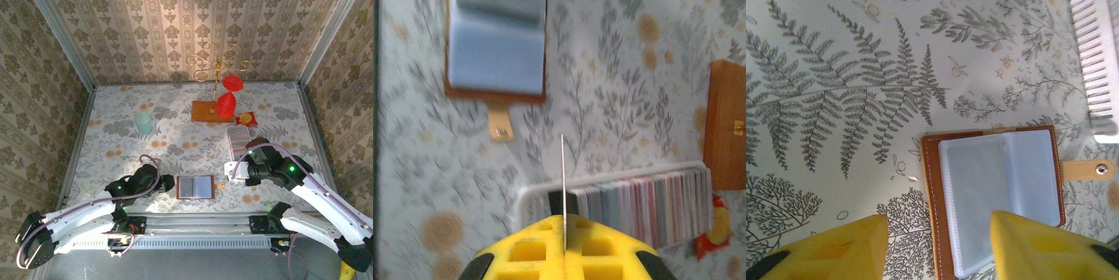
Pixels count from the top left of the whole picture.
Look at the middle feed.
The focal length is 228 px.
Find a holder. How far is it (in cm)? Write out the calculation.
Pixel: (496, 52)
Edge pixels: (445, 69), (545, 71)
Apparent size = sqrt((545 - 445)^2 + (71 - 69)^2) = 100 px
Physical size: about 10.4 cm
Depth = focal length * physical size / apparent size = 228 * 10.4 / 100 = 23.7 cm
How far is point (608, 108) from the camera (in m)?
0.299
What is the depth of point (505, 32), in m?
0.236
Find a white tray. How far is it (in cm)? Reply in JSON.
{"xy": [526, 201], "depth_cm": 25.8}
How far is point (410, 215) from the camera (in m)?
0.215
